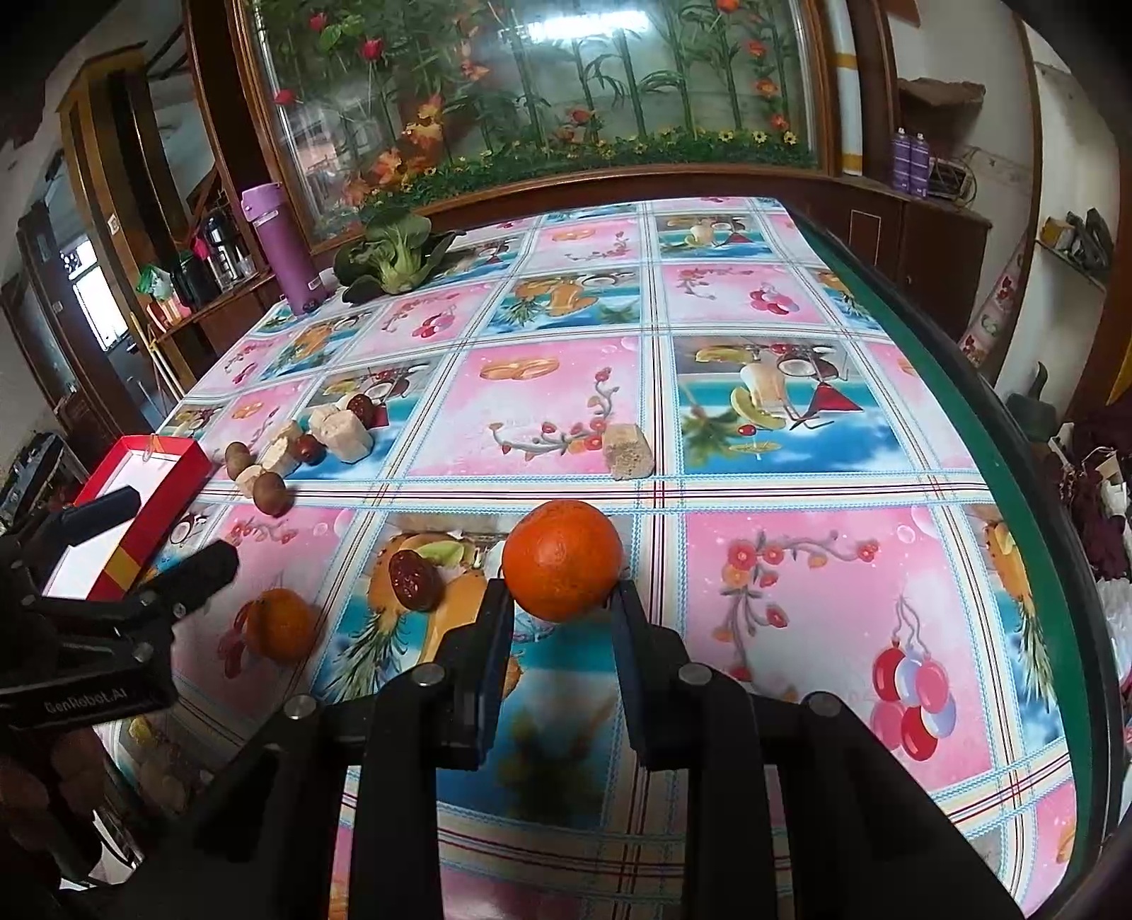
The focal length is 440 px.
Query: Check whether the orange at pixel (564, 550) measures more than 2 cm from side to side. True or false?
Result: True.
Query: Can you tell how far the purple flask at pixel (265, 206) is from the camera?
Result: ~41.0 cm.
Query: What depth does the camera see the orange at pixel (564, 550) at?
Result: ~10.5 cm.
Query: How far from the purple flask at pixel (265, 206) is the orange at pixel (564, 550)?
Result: ~64.4 cm.
